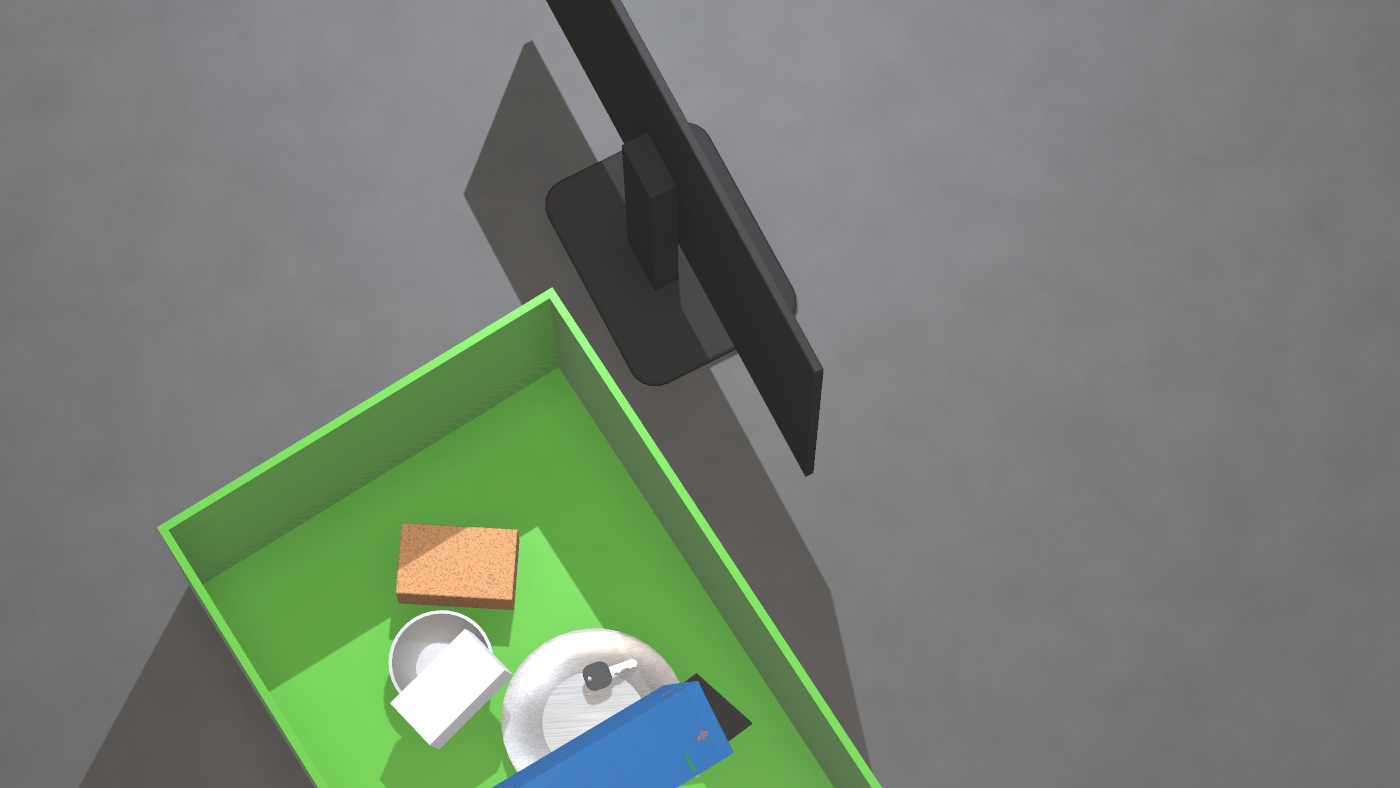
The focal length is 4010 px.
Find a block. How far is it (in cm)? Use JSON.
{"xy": [451, 689], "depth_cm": 354.3}
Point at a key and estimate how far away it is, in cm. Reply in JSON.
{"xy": [603, 673], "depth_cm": 360.3}
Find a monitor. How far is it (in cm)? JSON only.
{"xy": [676, 238], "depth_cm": 359.4}
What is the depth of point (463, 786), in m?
3.594
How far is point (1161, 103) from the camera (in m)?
3.771
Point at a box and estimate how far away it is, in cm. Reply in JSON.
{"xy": [457, 566], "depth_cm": 360.4}
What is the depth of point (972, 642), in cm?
363.1
